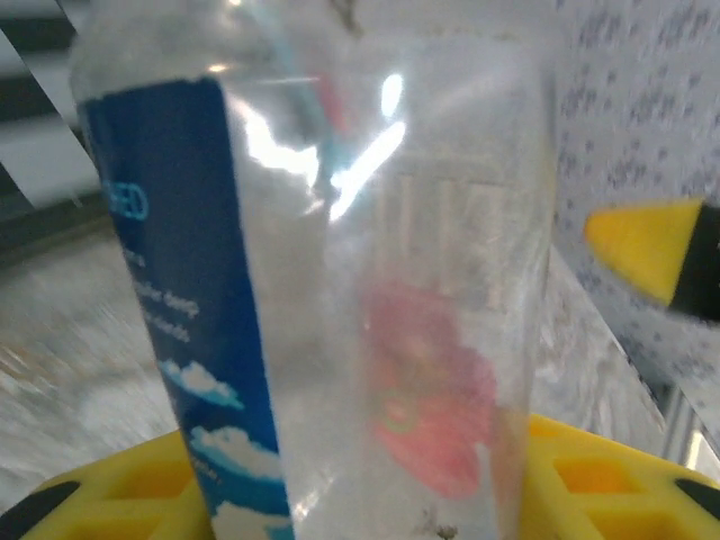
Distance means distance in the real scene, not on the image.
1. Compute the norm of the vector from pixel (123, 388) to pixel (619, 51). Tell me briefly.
Straight-line distance, pixel (123, 388) to pixel (619, 51): 62.4 cm.
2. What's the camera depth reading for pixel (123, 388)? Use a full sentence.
From the viewpoint of this photo, pixel (123, 388) is 25.7 cm away.
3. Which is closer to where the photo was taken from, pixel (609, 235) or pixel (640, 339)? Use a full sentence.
For pixel (609, 235) versus pixel (640, 339), closer to the camera is pixel (609, 235).
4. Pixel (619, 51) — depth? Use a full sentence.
Measured from the camera, pixel (619, 51) is 52.9 cm away.
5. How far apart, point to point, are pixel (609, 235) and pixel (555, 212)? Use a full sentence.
The distance of pixel (609, 235) from pixel (555, 212) is about 46.2 cm.
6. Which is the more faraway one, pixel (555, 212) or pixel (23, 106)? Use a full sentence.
Between pixel (555, 212) and pixel (23, 106), the greater distance from the camera belongs to pixel (555, 212).
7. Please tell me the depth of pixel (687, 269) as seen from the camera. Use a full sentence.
Pixel (687, 269) is at a depth of 22.9 cm.
